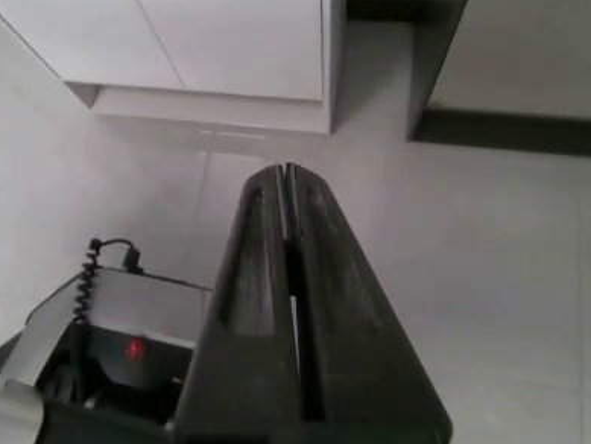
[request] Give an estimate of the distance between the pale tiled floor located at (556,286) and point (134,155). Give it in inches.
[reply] 35.5 inches.
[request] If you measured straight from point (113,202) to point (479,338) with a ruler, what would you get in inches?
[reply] 31.5 inches.
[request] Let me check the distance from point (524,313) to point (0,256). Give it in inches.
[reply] 43.4 inches.
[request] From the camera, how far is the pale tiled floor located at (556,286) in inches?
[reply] 39.6 inches.
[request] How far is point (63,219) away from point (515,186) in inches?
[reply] 37.3 inches.
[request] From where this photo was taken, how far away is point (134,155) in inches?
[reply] 42.1 inches.
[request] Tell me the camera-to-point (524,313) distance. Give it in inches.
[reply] 39.0 inches.
